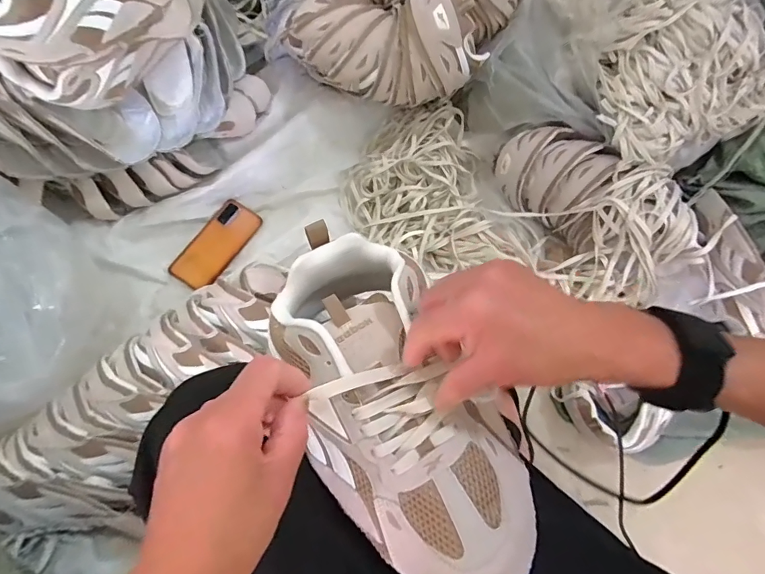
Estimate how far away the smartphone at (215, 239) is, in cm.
74.8
